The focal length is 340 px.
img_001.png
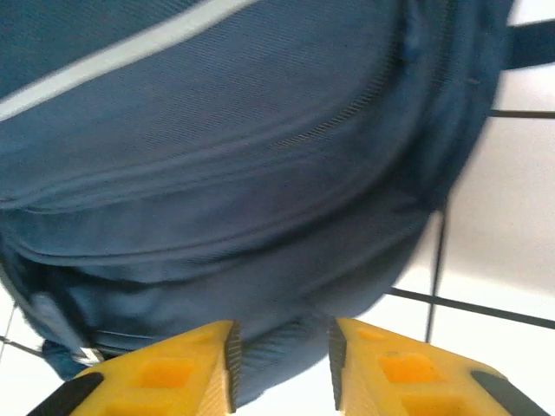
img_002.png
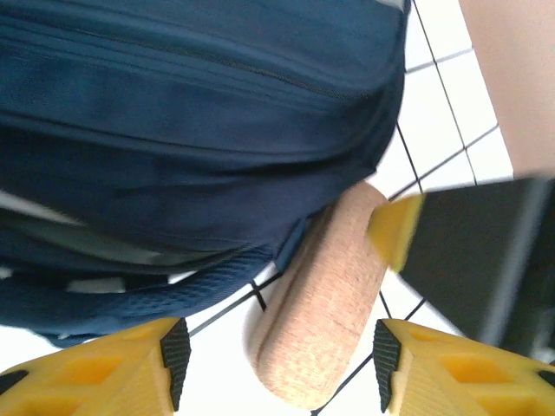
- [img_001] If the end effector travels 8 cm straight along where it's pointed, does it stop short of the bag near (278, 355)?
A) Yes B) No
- B
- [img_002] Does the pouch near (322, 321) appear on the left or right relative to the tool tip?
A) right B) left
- A
